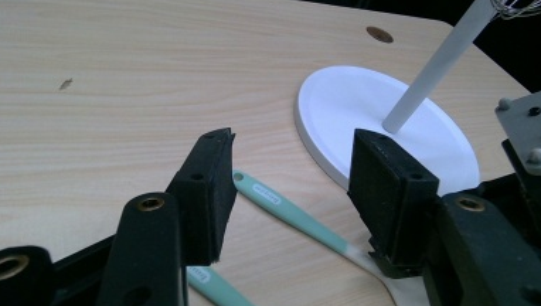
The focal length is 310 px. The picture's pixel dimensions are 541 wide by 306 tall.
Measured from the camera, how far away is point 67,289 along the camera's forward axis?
65 millimetres

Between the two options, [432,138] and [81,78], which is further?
[432,138]

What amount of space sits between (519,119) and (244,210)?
0.570 feet

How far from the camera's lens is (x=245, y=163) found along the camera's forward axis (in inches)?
10.20

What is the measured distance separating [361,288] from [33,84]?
303 mm

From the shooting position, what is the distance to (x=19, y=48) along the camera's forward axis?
0.273 meters

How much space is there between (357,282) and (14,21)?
0.382 m

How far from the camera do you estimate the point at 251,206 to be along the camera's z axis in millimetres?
235

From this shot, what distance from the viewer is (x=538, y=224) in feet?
0.502

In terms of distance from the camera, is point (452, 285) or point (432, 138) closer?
point (452, 285)

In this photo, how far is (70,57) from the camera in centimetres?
28.3

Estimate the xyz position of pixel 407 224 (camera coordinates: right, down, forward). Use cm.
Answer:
(3.6, 1.9, 8.1)

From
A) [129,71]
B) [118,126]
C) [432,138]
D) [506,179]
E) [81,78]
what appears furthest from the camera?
[432,138]

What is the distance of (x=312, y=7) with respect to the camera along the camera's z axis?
50.4cm

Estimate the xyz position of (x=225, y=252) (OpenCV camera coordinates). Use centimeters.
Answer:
(-3.0, 6.7, 20.6)

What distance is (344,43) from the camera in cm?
45.4

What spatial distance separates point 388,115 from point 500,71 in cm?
39.6

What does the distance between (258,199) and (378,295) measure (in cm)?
11.0

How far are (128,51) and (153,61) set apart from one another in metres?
0.028

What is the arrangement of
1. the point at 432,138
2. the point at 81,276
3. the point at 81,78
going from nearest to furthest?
the point at 81,276 < the point at 81,78 < the point at 432,138

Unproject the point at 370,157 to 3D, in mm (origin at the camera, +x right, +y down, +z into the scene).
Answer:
(32, 2, 97)

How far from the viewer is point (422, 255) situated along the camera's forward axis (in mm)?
83

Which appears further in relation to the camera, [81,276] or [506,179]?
[506,179]
